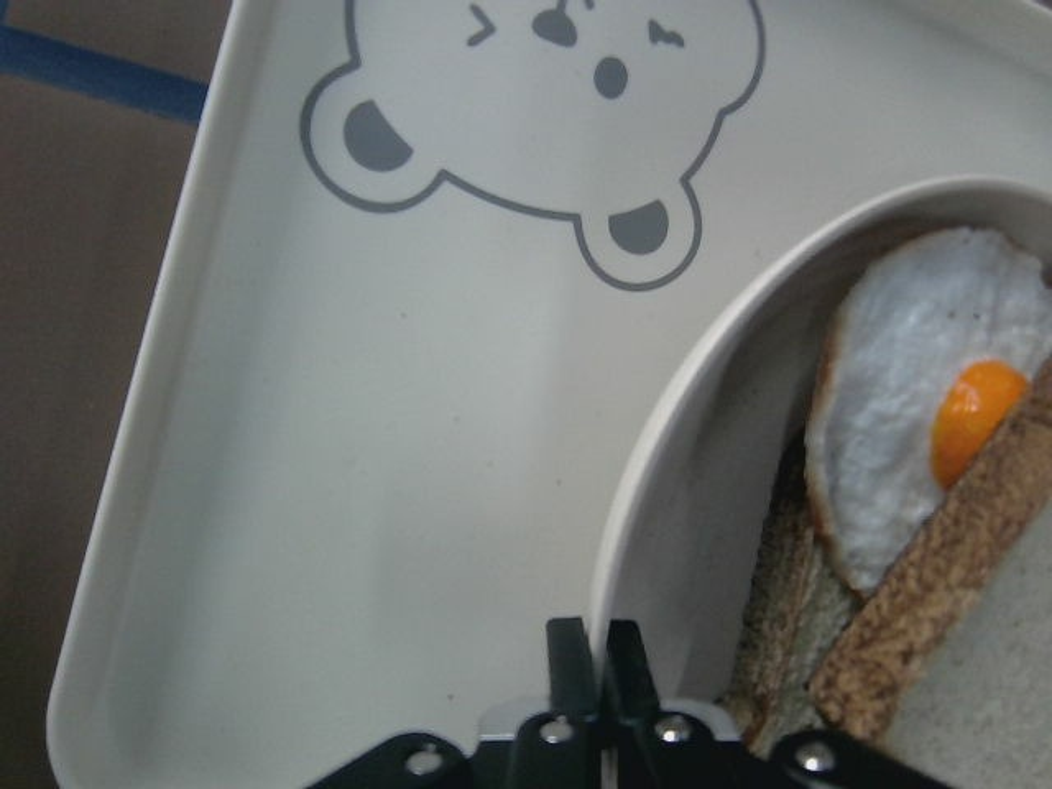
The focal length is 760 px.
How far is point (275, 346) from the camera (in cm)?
18.4
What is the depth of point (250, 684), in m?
0.19
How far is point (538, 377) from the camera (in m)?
0.20
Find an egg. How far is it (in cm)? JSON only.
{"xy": [941, 336], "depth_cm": 16.9}
